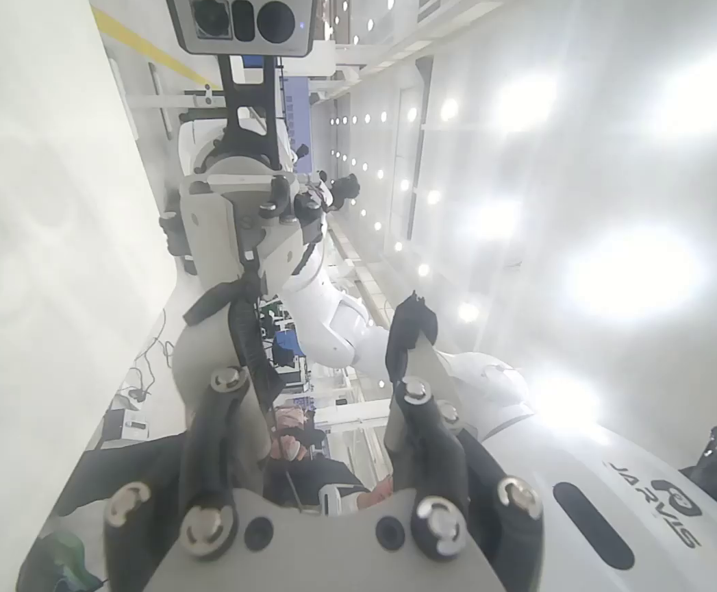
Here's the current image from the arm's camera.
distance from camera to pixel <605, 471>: 0.300 meters
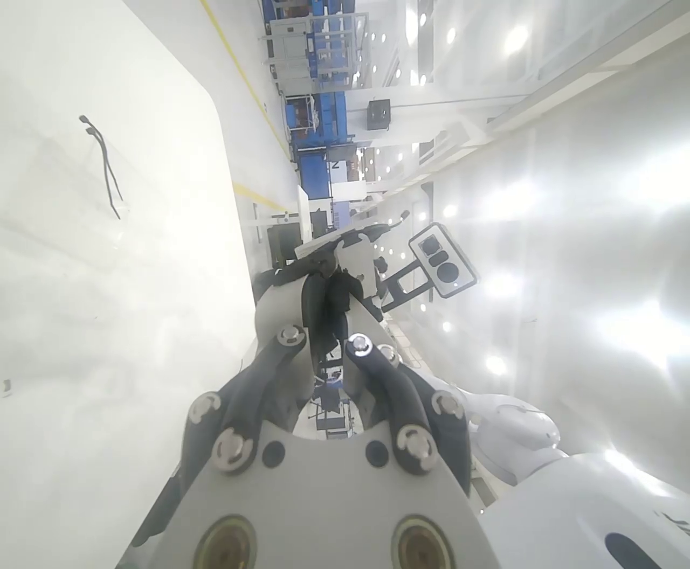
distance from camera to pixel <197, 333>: 0.405 meters
